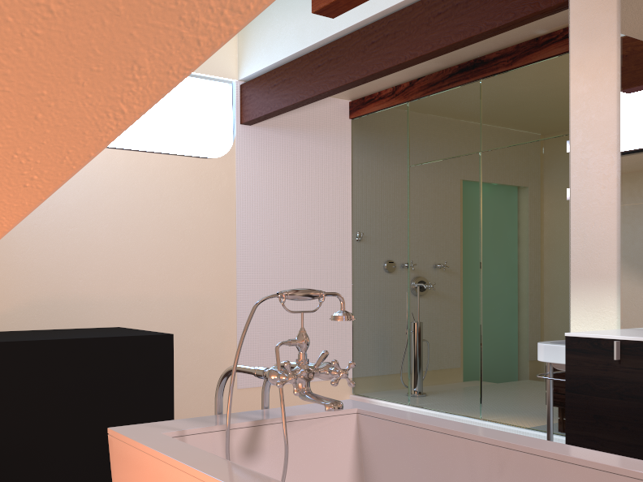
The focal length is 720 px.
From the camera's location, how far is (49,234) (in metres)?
4.45

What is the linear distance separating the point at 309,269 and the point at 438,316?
1.11 m

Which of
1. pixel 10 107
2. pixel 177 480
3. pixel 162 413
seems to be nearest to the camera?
pixel 10 107

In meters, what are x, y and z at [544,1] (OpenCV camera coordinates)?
(0.96, -1.03, 3.23)

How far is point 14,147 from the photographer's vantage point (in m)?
0.59

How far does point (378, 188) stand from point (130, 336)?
2.64 m

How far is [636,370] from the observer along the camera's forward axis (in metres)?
2.35

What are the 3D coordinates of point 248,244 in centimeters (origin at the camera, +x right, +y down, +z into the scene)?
(-54, 3, 529)

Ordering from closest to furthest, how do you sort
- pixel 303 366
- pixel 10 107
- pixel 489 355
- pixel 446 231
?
pixel 10 107 < pixel 303 366 < pixel 489 355 < pixel 446 231

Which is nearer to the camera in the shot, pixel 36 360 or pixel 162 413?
pixel 36 360

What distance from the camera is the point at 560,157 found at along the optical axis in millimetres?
4312

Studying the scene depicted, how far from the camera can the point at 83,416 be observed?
3.42 meters

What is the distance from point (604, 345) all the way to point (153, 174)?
10.9 feet

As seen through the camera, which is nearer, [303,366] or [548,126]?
[303,366]

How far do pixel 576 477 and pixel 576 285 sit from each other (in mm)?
1575

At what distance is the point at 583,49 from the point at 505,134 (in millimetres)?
1628

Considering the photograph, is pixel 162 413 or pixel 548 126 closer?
pixel 162 413

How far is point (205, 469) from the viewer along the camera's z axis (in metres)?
1.41

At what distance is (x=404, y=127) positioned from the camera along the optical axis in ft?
17.8

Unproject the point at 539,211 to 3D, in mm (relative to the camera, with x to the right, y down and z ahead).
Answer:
(1311, -175, 4404)

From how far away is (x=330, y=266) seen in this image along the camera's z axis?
572 centimetres

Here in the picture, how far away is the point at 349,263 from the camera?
5833 mm

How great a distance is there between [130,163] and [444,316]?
238 cm
